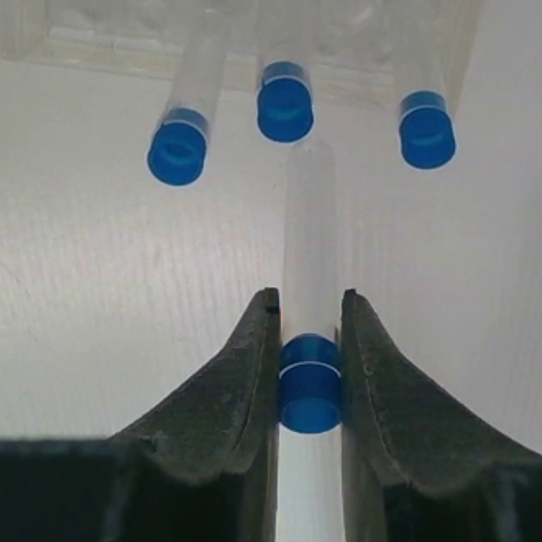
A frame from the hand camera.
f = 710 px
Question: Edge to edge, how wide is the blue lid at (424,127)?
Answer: about 1.2 centimetres

